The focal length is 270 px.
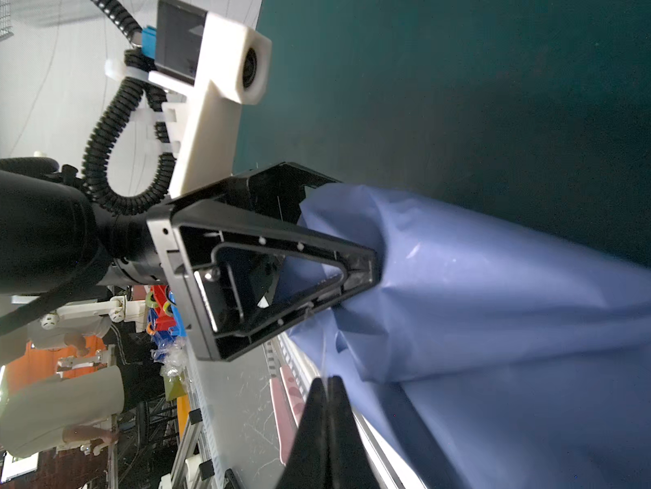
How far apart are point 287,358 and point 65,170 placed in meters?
0.317

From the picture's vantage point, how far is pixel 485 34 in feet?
0.664

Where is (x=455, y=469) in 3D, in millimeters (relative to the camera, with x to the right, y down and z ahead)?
(36, 59, 79)

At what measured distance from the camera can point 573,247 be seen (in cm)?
7.1

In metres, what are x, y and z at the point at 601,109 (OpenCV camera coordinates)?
(0.158, -0.073, 0.154)

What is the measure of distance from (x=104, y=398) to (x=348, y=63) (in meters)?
2.707

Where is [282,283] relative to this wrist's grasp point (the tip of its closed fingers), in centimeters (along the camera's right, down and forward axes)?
(-1.9, -3.0, 3.5)

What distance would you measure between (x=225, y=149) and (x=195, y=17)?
0.058m

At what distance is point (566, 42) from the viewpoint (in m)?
0.166

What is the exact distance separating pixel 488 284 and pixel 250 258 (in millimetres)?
94

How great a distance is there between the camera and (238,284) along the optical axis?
12.0 cm

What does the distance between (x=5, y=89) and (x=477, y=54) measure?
665mm

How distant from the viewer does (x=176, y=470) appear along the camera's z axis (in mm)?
747

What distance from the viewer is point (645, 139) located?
142 millimetres

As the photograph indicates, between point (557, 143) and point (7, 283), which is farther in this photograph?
point (557, 143)

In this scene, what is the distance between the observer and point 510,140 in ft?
0.620

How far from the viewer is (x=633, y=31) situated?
0.145 metres

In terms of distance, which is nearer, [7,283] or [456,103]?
[7,283]

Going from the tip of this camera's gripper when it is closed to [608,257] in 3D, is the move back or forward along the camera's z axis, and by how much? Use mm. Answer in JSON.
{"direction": "back", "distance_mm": 31}

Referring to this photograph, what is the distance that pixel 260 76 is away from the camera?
141 millimetres

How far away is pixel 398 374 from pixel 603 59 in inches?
8.03

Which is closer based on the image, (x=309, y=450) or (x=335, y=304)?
(x=309, y=450)

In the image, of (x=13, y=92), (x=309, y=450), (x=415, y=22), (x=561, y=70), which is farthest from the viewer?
(x=13, y=92)

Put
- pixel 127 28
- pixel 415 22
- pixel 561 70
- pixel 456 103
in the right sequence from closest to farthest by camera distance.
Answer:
pixel 127 28 < pixel 561 70 < pixel 456 103 < pixel 415 22

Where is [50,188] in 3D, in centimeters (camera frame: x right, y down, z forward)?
(-13.3, -2.5, 13.1)

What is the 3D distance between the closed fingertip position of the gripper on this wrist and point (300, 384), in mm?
297

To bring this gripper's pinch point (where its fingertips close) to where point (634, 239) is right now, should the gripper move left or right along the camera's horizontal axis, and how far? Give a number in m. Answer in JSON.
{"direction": "right", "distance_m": 0.165}
